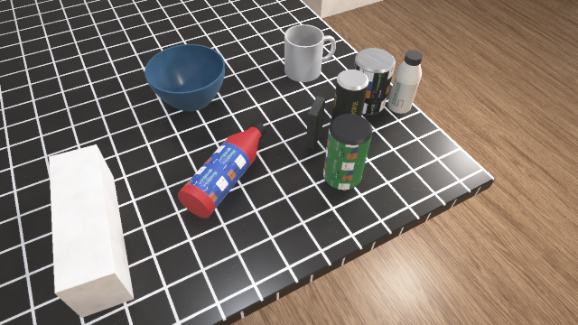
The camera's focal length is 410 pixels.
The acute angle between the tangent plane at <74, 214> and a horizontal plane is 0 deg.
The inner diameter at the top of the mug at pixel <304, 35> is 74 mm.
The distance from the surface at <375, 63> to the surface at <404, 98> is 99 mm.
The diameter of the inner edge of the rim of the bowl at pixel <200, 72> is 143 mm.
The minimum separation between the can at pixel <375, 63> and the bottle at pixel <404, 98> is 6 mm.
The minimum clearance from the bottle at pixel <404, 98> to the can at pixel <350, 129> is 169 mm.
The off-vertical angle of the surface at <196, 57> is 18 deg.
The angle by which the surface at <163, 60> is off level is 77 deg.
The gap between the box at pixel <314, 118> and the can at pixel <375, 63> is 88 mm.
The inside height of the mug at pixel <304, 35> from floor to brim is 84 mm.
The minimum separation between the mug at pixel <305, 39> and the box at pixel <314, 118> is 142 mm.
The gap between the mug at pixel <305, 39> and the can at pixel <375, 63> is 88 mm.
